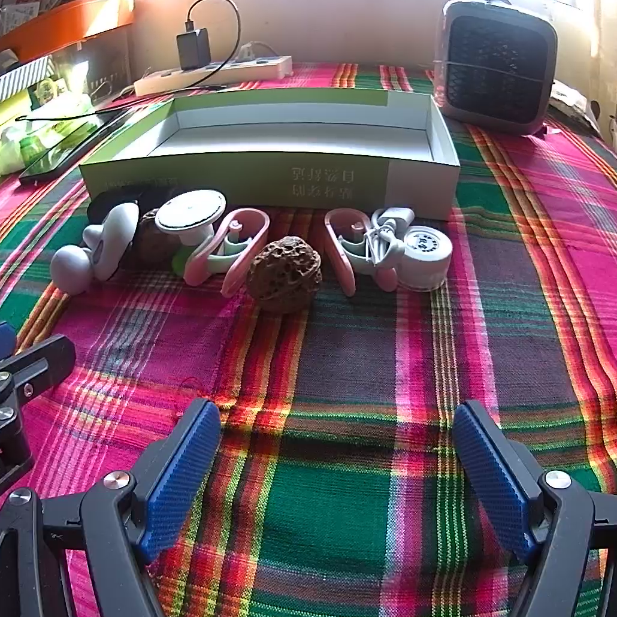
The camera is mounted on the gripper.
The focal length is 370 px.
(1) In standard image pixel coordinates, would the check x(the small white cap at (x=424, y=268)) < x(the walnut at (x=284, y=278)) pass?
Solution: no
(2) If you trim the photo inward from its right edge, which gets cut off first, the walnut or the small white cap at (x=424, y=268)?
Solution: the small white cap
